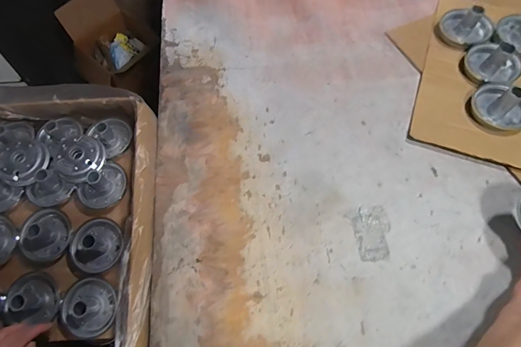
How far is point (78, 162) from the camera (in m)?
0.574
